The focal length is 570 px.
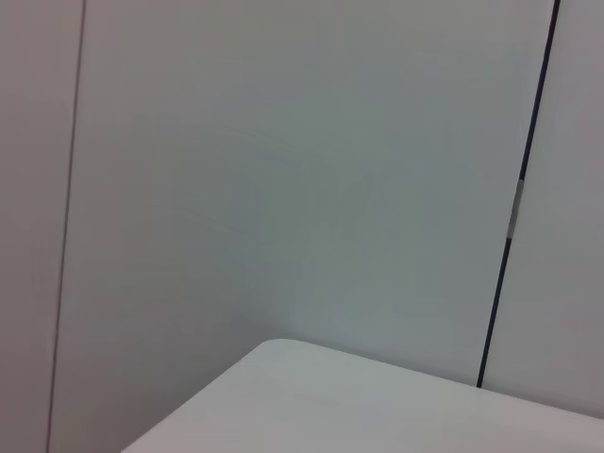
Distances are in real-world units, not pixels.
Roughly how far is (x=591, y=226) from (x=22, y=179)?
517 millimetres

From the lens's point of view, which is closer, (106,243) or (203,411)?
(203,411)

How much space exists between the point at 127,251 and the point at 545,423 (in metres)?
0.386

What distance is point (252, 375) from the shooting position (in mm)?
433

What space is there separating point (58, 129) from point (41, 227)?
101mm

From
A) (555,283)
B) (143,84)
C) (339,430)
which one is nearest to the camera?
(339,430)

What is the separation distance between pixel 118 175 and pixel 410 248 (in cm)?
28.1

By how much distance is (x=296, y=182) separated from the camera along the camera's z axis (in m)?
0.493

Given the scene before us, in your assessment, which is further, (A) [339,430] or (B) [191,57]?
(B) [191,57]

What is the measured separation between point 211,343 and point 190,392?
0.055 m

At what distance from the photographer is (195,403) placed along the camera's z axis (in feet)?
1.253

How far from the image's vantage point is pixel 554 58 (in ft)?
1.379

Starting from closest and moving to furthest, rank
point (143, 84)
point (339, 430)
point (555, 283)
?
point (339, 430)
point (555, 283)
point (143, 84)

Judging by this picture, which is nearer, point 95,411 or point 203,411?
point 203,411

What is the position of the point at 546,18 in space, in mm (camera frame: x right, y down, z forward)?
(181, -152, 418)

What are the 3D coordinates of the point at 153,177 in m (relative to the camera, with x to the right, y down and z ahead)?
(-0.133, -0.048, 0.537)

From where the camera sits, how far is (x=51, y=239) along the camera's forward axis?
1.902 feet

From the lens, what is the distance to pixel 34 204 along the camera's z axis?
1.904 ft

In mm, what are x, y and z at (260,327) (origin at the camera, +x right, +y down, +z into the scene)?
(-32, 89, 521)

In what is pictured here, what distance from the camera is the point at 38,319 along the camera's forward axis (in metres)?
0.598

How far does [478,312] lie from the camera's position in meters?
0.460

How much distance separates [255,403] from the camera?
0.389m

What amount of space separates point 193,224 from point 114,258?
9.3 cm
